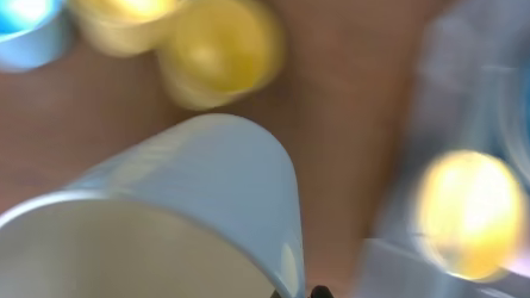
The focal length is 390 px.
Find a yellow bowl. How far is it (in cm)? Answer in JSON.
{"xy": [472, 203], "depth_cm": 40.8}
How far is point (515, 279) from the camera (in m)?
0.467
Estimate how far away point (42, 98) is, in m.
0.302
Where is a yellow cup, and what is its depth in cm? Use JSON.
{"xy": [223, 49], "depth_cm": 29.1}
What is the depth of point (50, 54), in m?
0.290
